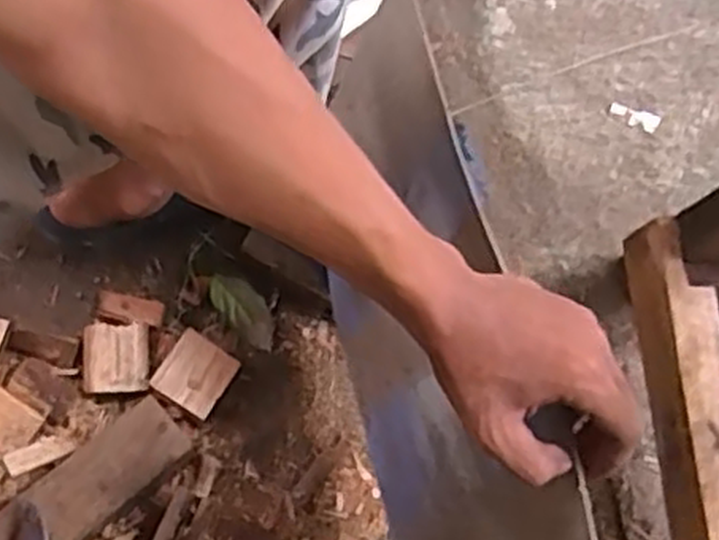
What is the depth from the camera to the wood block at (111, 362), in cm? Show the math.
Opposite edges: (115, 324), (115, 394)
Physical size across the line of sight ≈ 6.4 cm
Size in the image = 394 − 324 = 70 px
Focal length ≈ 890 px
Distance = focal length × physical size ÷ size in the image = 890 × 6.4 ÷ 70 = 81.4 cm
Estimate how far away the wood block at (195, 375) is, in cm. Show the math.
Opposite edges: (217, 344), (175, 405)
Physical size across the line of sight ≈ 6.6 cm
Size in the image = √((217 − 175)² + (405 − 344)²) = 74 px
Distance = focal length × physical size ÷ size in the image = 890 × 6.6 ÷ 74 = 79.4 cm
